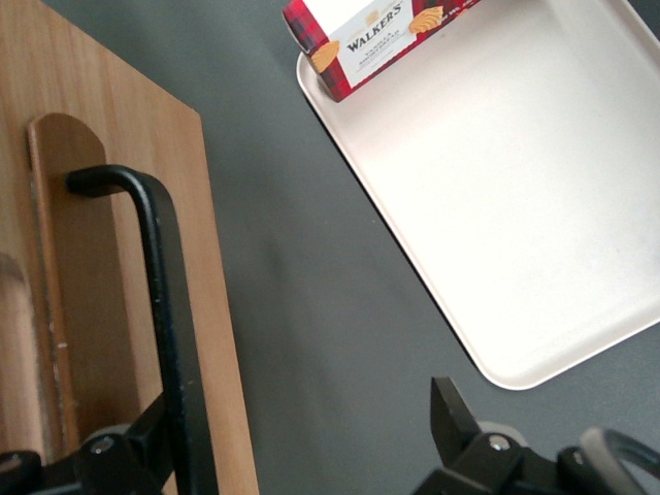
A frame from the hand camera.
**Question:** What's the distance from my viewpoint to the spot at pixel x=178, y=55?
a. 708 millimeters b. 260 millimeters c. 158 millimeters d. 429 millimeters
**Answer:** d. 429 millimeters

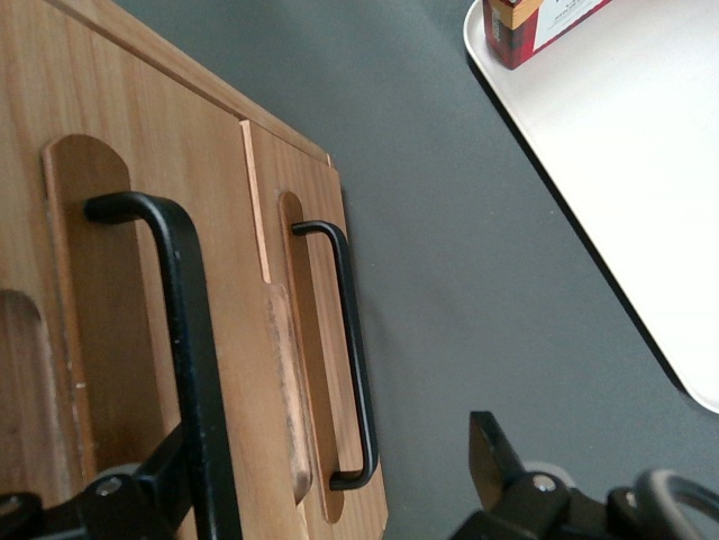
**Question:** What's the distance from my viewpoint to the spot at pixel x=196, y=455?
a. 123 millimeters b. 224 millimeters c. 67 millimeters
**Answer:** a. 123 millimeters

